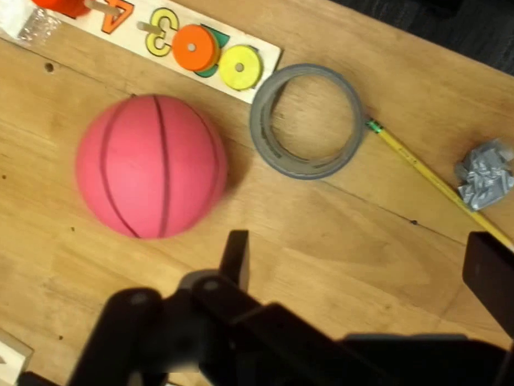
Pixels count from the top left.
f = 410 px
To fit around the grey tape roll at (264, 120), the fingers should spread 9.0 cm.
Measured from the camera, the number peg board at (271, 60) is 34.5 cm away.
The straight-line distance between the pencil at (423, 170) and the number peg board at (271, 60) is 16.2 cm.
